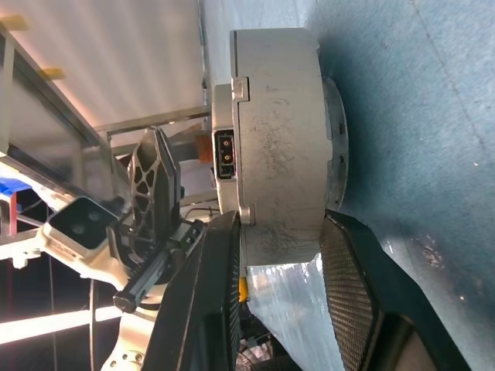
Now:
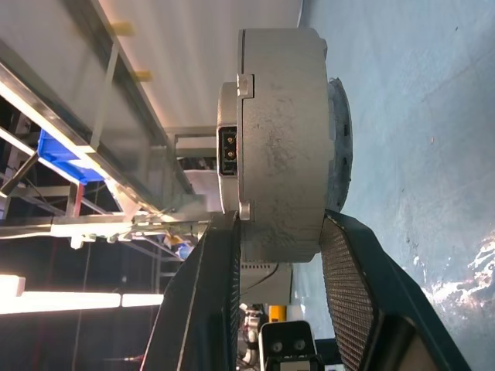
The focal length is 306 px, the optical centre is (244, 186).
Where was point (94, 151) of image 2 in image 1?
[5, 154]
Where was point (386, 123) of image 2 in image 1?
hidden
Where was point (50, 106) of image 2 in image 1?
out of view
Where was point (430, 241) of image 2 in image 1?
hidden
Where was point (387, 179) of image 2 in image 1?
hidden
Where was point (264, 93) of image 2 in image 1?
moved
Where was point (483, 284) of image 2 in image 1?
hidden
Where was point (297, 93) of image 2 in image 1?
moved
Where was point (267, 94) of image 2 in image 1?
moved
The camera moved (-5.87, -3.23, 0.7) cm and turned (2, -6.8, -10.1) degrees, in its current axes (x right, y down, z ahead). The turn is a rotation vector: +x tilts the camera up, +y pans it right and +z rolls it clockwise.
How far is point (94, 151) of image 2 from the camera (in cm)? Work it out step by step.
Match in image 1: (5, 154)
Lens distortion: too large to triangulate
Depth by eye: about 58.1 cm
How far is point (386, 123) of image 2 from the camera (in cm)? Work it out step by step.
Match in image 1: hidden, so can't triangulate
Depth by eye: about 25.4 cm
